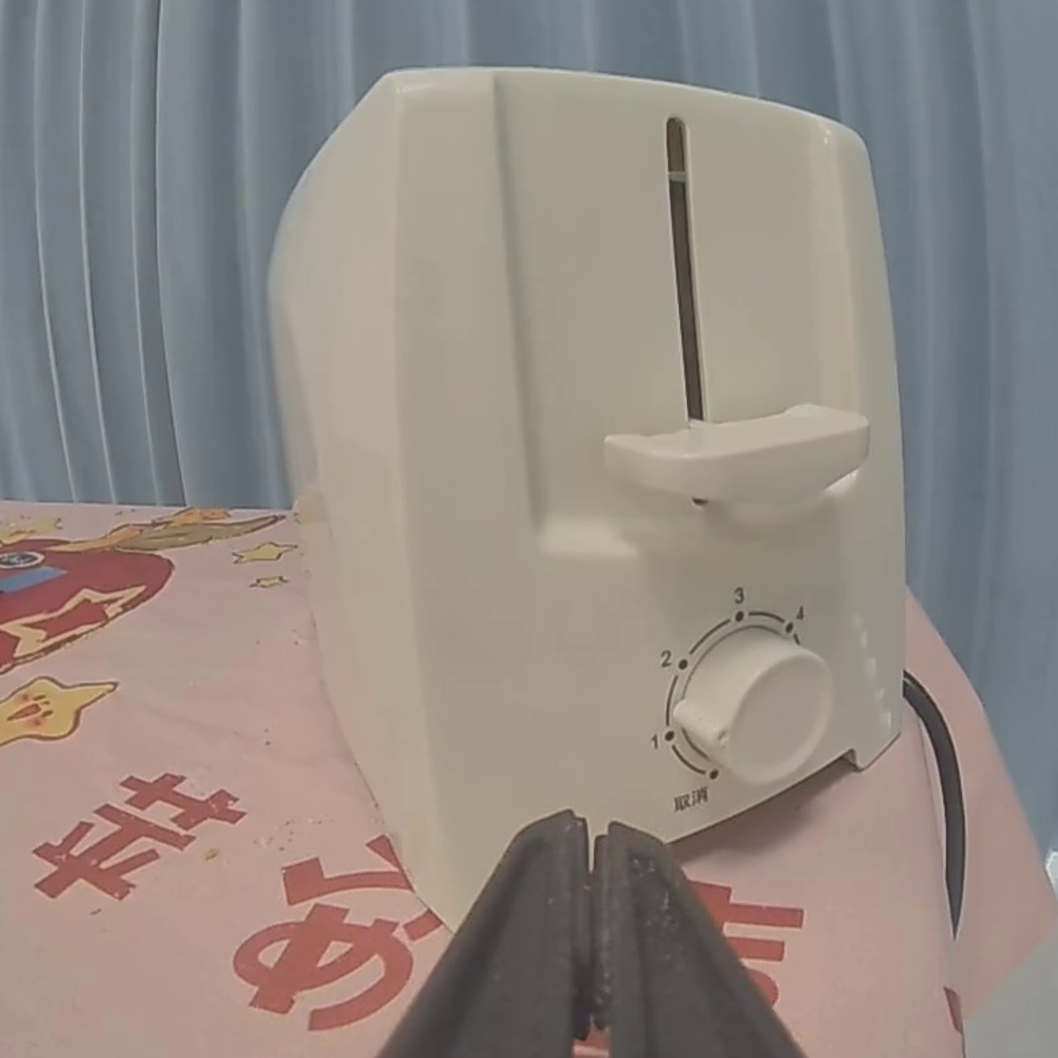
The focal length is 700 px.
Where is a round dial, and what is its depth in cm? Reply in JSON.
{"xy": [755, 703], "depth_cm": 12.1}
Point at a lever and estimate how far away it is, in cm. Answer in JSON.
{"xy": [782, 459], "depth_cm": 11.6}
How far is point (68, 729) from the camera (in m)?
0.198
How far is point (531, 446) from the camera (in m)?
0.116
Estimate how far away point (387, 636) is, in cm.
11.9
